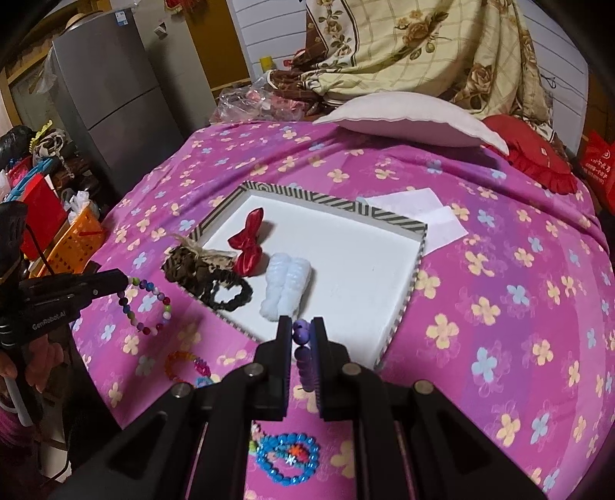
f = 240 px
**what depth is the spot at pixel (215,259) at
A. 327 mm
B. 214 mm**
A

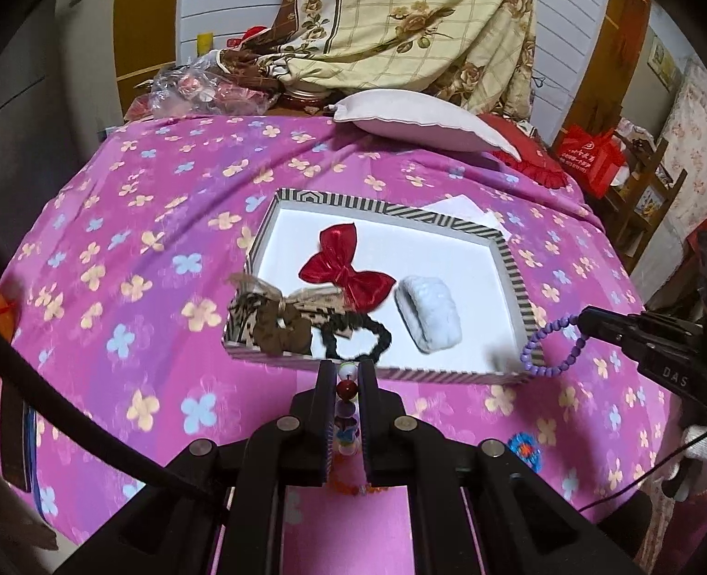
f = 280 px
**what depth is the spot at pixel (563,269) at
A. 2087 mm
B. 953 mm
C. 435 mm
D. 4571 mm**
C

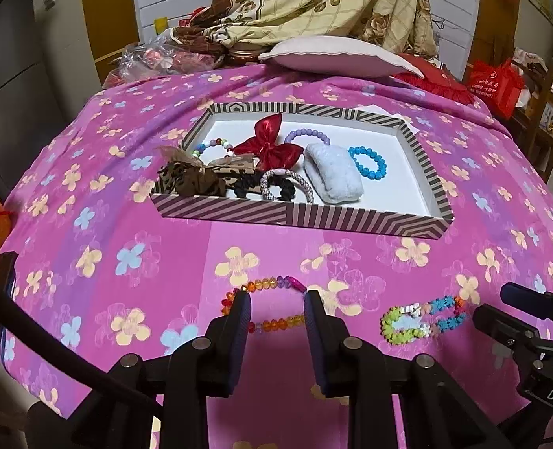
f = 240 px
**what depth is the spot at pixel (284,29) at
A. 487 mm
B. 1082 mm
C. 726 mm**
C

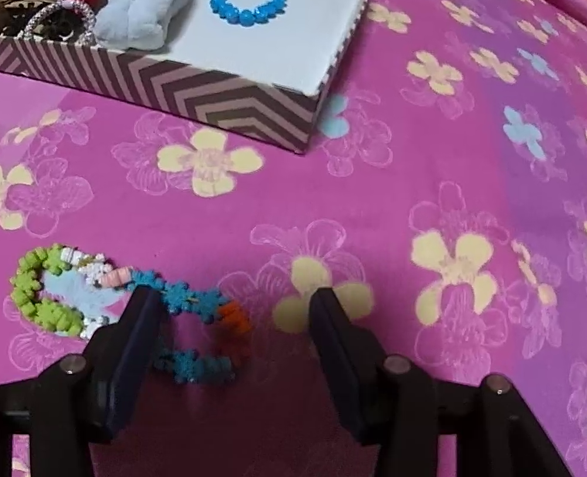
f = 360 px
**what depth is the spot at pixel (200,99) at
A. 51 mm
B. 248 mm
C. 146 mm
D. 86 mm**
C

